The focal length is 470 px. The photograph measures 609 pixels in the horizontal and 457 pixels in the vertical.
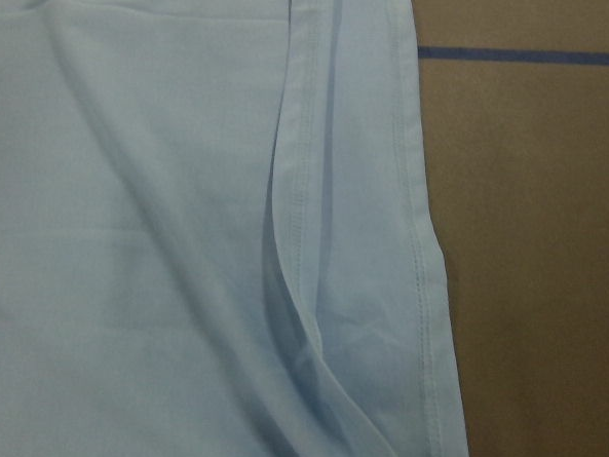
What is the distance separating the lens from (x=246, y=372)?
238 mm

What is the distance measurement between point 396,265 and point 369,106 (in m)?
0.105

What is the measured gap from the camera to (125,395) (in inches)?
9.31

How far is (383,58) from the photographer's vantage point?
1.021 feet

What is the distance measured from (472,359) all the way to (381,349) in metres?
0.045

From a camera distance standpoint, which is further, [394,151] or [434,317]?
[394,151]

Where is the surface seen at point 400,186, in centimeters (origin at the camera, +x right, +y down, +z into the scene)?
(5.5, -2.4, 27.5)

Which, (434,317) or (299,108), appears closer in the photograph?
(434,317)

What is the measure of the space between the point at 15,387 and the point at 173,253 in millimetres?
102

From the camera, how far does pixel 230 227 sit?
0.267 m

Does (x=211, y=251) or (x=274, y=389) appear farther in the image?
(x=211, y=251)

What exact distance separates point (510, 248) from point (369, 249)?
0.252 ft

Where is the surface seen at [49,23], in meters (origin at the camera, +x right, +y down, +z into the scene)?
(-0.182, -0.147, 0.336)

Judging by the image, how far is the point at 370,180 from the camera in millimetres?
277

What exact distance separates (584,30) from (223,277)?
286 millimetres

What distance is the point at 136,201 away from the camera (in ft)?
0.908

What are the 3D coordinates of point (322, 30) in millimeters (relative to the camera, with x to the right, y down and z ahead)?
(13, -136, 323)

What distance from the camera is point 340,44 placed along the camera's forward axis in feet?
1.040

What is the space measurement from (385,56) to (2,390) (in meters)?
0.293

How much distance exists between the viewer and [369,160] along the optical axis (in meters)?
0.282

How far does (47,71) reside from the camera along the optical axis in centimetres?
31.8
